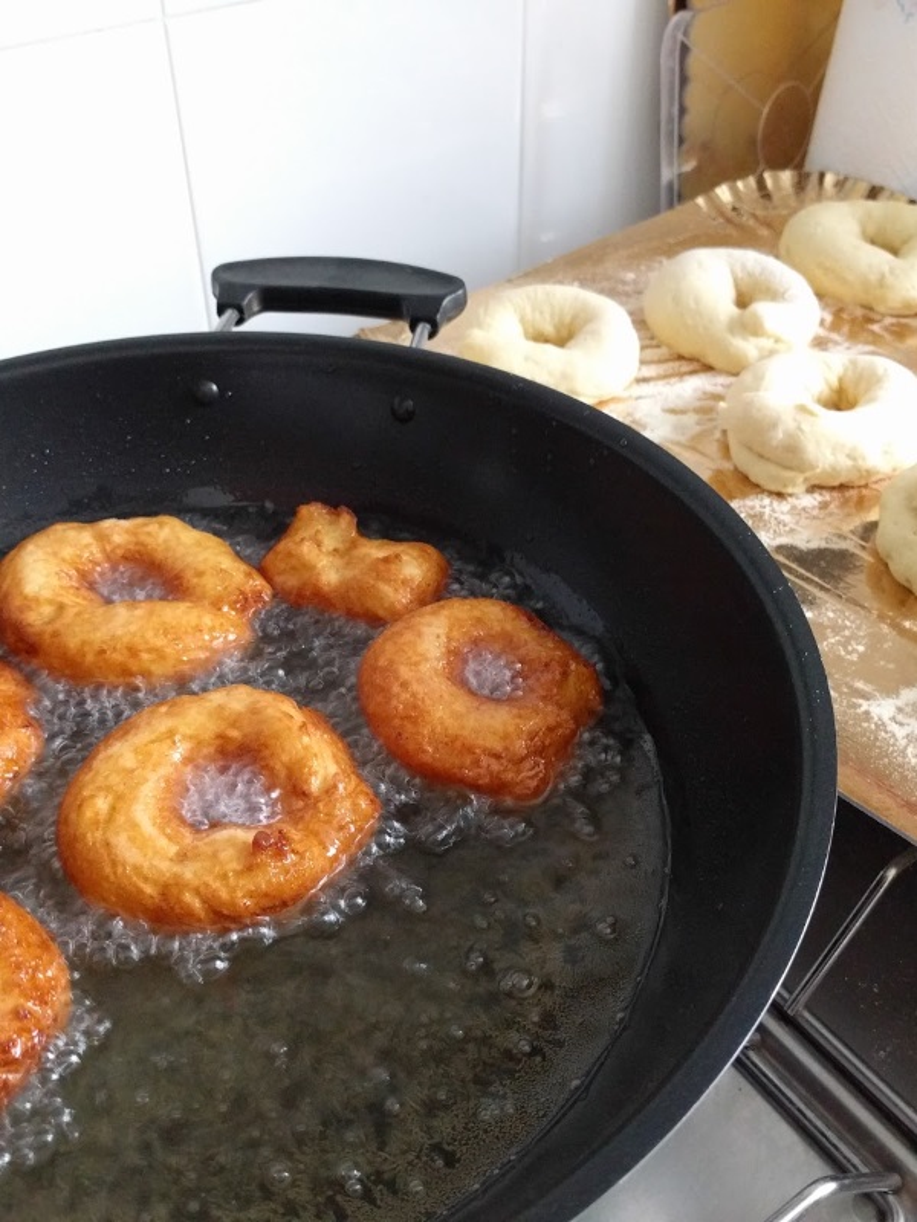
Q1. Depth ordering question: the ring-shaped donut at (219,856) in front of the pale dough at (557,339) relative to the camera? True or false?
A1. True

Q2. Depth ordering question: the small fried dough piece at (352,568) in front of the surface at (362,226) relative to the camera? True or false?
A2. True

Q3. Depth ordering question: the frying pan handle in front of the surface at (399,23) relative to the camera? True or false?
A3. True

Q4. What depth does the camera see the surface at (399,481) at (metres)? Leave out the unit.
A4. 0.702

